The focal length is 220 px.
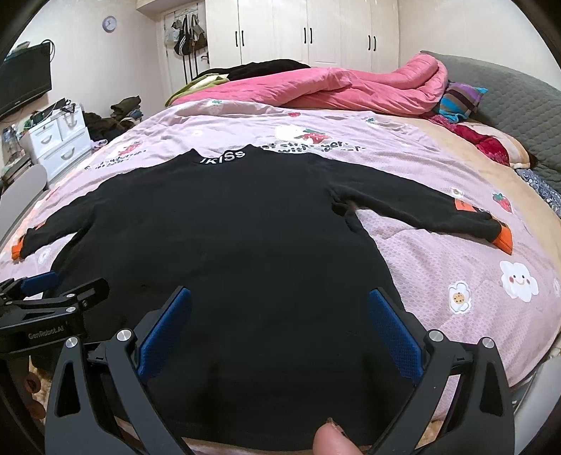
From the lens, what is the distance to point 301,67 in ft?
3.212

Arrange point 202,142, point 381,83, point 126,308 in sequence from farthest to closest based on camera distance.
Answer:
point 381,83
point 202,142
point 126,308

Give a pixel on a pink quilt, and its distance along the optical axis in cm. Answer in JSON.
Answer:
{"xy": [353, 89], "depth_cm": 88.6}

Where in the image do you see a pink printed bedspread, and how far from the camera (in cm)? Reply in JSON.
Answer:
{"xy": [459, 252], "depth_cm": 19.2}

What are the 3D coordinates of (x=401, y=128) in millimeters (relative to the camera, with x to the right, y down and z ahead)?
(419, -345, 611)

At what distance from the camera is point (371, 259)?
7.45 inches

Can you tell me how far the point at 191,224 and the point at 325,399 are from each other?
9.04 inches

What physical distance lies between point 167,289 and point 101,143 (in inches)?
70.29

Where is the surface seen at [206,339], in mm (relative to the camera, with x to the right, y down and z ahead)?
(-56, 84, 141)

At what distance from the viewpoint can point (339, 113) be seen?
76.3 cm

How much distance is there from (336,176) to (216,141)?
0.330 metres

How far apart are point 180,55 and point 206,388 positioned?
11.970 feet

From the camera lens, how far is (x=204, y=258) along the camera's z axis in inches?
8.12

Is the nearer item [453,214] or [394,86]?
[453,214]

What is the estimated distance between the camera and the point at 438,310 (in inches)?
5.54

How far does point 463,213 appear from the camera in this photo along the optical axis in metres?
0.257

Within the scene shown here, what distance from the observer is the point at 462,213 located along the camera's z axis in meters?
0.256

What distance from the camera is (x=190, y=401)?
0.327 feet

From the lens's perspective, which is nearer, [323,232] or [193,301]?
[193,301]
